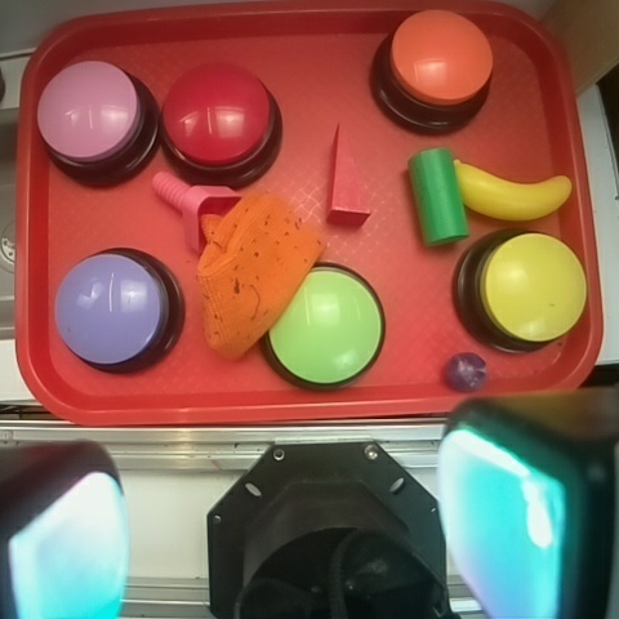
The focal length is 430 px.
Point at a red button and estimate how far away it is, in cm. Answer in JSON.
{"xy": [218, 117], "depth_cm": 27.0}
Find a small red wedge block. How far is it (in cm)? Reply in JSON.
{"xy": [346, 183], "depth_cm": 27.3}
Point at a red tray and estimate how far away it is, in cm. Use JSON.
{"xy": [34, 375], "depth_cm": 28.9}
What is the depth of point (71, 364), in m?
0.301
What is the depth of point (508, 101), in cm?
31.1
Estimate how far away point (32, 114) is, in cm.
30.1
